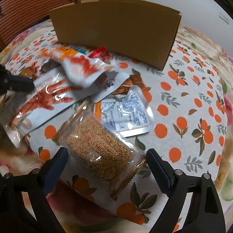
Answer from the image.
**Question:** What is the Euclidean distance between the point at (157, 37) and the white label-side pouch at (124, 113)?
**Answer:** approx. 14.2 centimetres

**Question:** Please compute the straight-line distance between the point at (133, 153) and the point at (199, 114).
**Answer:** approx. 14.8 centimetres

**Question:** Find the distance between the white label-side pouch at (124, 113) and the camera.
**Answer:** approx. 13.9 centimetres

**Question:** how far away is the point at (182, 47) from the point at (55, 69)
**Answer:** approx. 38.7 centimetres

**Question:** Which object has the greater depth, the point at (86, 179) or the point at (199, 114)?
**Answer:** the point at (199, 114)

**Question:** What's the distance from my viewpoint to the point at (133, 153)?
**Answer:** approx. 11.6 centimetres

